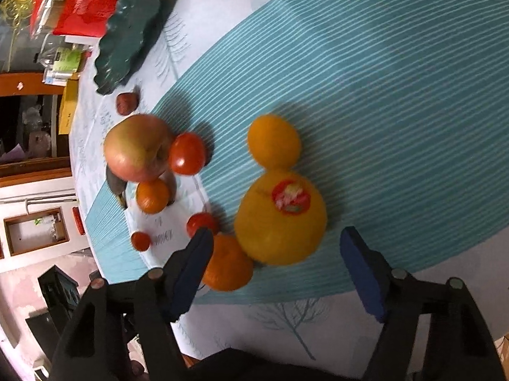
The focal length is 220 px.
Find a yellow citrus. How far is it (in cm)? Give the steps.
Location: (274, 144)
Opposite edges: (247, 142), (300, 140)
Size in the image = √((300 - 247)² + (142 - 140)²) = 53 px
Actual size ≈ 3.1 cm
Distance from the camera = focal length · actual size / size in the image = 220 · 3.1 / 53 = 12.9 cm
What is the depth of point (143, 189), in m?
0.179
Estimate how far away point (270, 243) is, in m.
0.103
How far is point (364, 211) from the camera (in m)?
0.125
